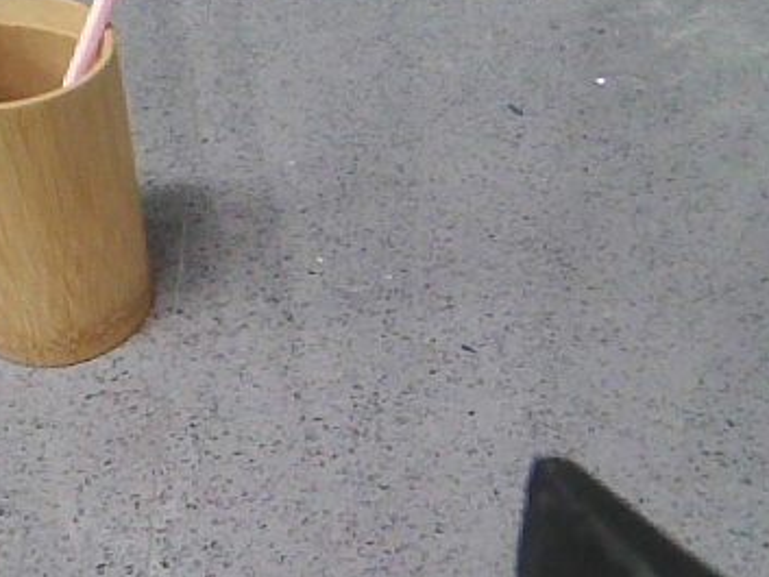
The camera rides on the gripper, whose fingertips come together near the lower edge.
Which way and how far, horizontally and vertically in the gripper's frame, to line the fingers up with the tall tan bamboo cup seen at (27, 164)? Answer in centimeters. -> 7.9 centimeters left; 2.8 centimeters down.
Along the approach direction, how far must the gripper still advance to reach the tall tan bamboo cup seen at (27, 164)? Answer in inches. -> Approx. 10.1 inches.
